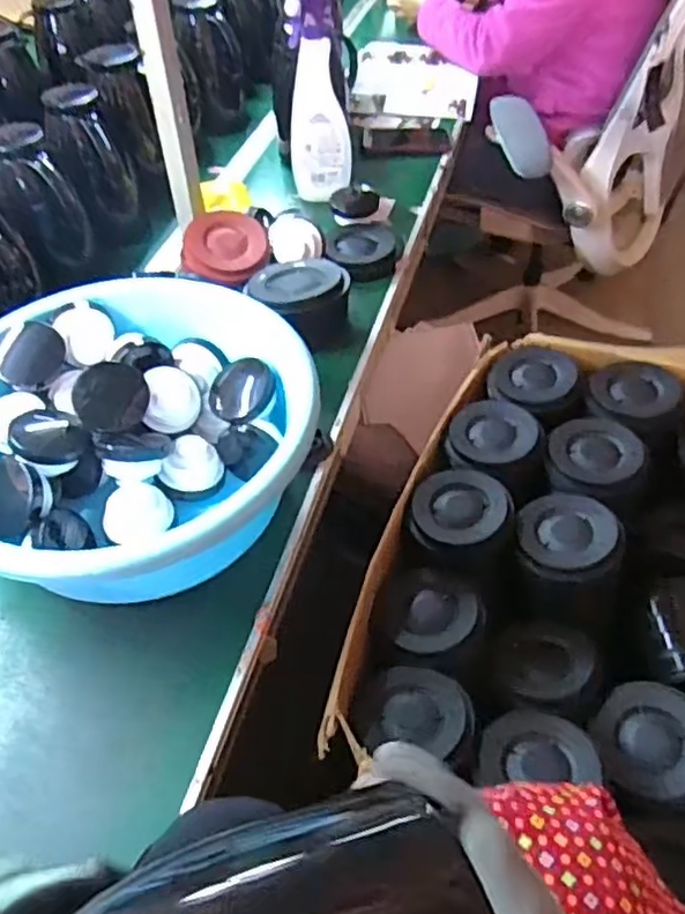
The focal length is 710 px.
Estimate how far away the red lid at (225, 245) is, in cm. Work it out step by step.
Edge pixels: (180, 251), (271, 251)
Real span ≈ 12.5 cm
Apparent span = 271 − 180 = 91 px
Distance = focal length × real span / apparent span = 710 × 12.5 / 91 = 97.5 cm
